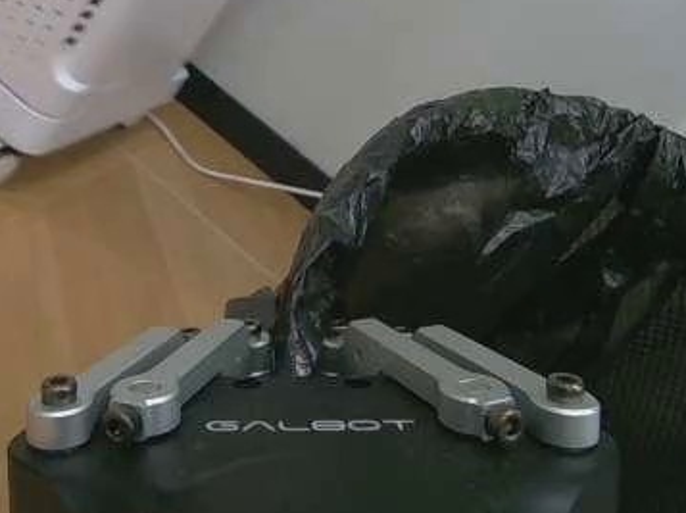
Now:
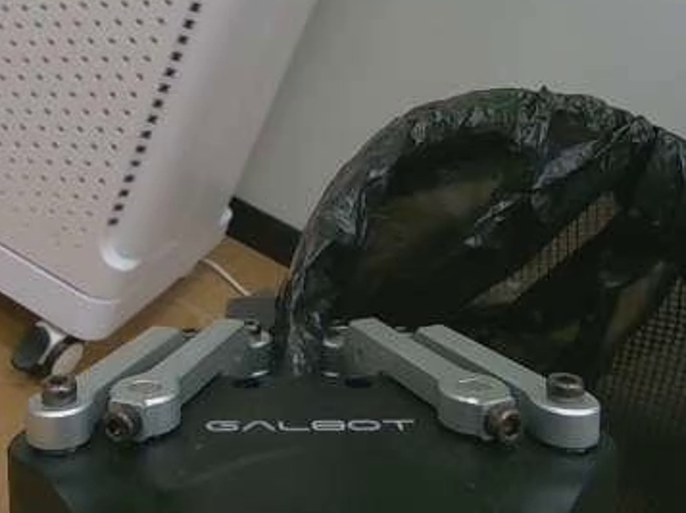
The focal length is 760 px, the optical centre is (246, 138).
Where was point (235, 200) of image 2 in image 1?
[190, 65]
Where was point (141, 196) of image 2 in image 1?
[101, 21]
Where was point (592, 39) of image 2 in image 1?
out of view
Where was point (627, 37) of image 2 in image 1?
out of view
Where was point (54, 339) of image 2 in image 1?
out of view
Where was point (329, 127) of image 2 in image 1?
[298, 15]
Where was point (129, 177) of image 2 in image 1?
out of view
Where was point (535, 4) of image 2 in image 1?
out of view
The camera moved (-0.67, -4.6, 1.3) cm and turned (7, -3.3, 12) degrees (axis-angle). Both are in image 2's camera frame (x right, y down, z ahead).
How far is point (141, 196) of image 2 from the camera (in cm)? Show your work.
In image 1: (101, 21)
Lens distortion: small
With the camera's turn undone = (101, 21) rotated by (-7, 3.3, -12) degrees = (136, 142)
Shift in y = 142 − 196 = -54 px
Pixels from centre = 142 − 138 = 4 px
Depth = (focal length × move down − pixels from centre × move ahead) / shift = (760 × (-4.6) − 4 × 1.3) / (-54) = (-3496 − 5.2) / (-54) = -3501.2 / (-54) = 64.8 cm
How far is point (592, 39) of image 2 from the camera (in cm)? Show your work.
In image 1: out of view, so can't triangulate
Depth ≈ 93.7 cm
